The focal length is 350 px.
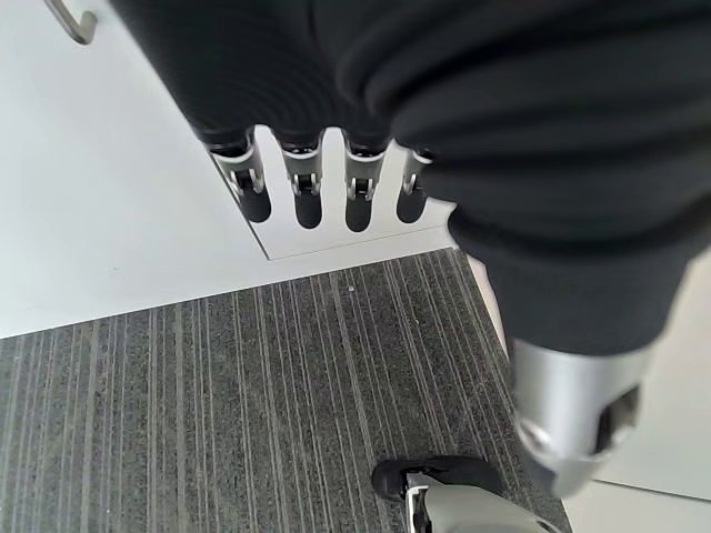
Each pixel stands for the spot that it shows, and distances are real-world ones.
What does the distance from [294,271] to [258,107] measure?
23.43 inches

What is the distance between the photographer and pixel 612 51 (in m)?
0.039

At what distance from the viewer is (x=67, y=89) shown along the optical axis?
0.961ft

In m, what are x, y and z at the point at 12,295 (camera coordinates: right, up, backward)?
(-0.577, -0.016, -0.569)

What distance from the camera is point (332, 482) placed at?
21.36 inches

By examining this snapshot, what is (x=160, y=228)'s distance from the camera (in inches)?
18.67

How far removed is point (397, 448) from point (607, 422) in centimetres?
52.4

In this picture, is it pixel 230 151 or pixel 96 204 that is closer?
pixel 230 151

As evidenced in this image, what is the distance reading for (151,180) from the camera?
1.290 ft

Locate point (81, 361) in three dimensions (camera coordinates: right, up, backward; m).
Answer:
(-0.523, -0.140, -0.648)

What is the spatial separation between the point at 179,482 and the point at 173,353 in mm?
215

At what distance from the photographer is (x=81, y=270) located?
539 mm

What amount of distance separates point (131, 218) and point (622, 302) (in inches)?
20.65

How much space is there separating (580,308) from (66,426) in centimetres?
81.3

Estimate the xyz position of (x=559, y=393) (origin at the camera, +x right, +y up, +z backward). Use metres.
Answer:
(0.044, -0.024, -0.078)

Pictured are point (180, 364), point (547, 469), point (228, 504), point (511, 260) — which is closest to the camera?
point (511, 260)

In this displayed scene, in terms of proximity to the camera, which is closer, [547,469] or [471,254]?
[471,254]

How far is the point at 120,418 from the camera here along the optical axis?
1.983 ft

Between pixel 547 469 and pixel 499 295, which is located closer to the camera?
pixel 499 295

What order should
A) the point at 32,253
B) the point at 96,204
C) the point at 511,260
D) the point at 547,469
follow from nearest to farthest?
the point at 511,260
the point at 547,469
the point at 96,204
the point at 32,253

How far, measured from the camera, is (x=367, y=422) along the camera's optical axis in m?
0.573

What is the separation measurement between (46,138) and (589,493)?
0.714m

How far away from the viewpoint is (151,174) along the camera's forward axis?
387mm
